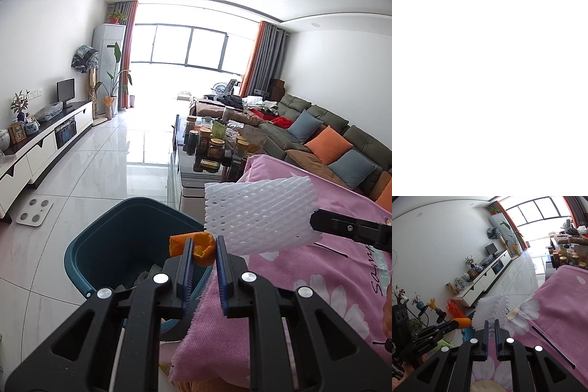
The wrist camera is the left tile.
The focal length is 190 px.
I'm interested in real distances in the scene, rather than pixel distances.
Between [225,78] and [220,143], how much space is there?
4.260m

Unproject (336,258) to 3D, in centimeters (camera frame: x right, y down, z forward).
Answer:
(21.1, 9.6, 20.8)

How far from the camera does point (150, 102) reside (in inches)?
153.35

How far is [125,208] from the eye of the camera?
1.006ft

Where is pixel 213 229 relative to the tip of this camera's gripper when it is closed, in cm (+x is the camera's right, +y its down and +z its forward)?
(1.1, -0.3, 3.5)

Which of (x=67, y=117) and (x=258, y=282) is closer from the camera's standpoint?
(x=258, y=282)

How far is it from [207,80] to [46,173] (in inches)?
171.82

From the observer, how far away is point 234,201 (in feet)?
0.570

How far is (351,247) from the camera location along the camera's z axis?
231 millimetres

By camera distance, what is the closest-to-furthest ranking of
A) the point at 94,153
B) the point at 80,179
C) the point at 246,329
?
the point at 246,329
the point at 80,179
the point at 94,153

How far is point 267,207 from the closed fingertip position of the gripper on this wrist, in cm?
7.4

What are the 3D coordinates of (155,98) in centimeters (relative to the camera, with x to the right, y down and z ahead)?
(-103.6, -246.0, 418.4)

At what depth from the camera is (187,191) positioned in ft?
2.745

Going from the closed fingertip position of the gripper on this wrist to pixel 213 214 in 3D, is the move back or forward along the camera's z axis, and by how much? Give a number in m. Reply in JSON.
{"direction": "forward", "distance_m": 0.041}

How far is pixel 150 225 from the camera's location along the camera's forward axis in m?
0.324

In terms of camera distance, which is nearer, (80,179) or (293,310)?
(293,310)

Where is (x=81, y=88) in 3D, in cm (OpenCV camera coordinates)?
(-179.3, -165.8, 210.4)

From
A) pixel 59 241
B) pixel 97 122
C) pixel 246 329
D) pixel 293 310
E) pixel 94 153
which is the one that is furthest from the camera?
pixel 97 122

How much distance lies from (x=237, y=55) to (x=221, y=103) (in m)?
2.555

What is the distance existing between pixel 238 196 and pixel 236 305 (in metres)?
0.121

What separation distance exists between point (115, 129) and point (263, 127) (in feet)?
6.638

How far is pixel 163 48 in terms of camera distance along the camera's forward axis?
355.5cm

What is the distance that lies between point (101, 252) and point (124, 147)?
1.914m

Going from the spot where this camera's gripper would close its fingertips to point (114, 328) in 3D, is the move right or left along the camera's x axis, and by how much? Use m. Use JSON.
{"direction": "left", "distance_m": 0.038}

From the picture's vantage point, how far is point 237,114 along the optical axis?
220.8cm

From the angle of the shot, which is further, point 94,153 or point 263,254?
point 94,153

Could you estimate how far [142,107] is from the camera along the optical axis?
11.418 feet
